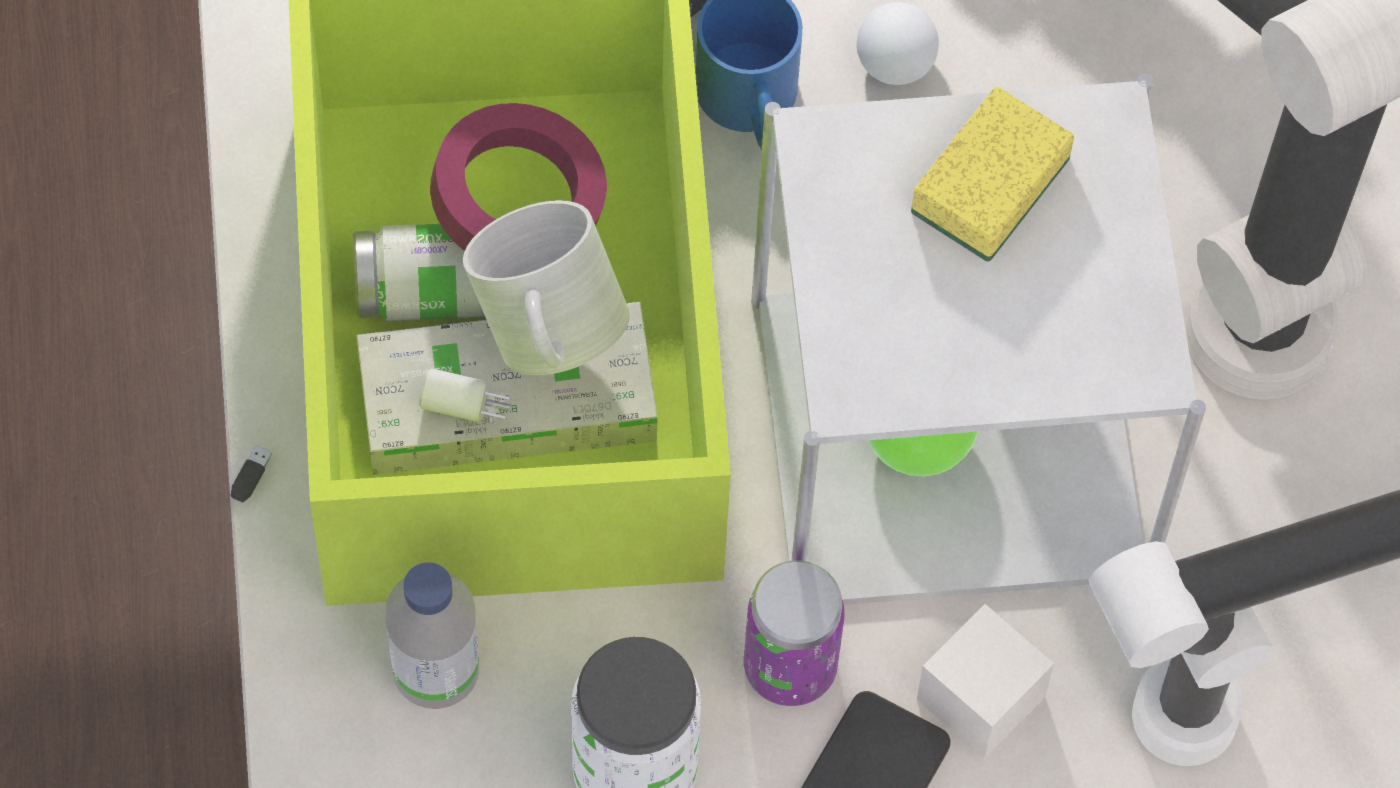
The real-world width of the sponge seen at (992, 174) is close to 0.06 metres.
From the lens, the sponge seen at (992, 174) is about 2.60 metres away.
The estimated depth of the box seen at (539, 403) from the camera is 2.81 metres.
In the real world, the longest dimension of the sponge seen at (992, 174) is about 0.10 metres.
